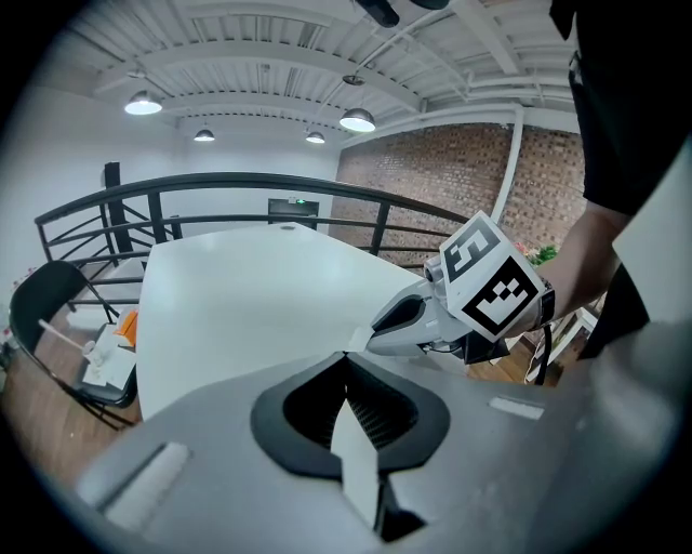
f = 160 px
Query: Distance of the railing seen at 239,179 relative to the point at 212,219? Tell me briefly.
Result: About 27 centimeters.
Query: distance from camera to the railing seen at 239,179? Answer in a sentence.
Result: It's roughly 67 centimeters from the lens.
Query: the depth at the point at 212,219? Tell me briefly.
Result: Somewhere near 73 centimeters.
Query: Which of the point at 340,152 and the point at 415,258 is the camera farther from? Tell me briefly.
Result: The point at 340,152.
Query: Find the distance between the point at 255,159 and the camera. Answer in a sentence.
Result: I'd estimate 394 centimeters.
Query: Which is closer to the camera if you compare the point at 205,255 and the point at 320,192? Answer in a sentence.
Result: The point at 205,255 is nearer.
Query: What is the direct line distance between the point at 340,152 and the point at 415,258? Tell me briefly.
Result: About 469 centimeters.
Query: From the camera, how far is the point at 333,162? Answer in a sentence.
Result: That's 503 centimeters.
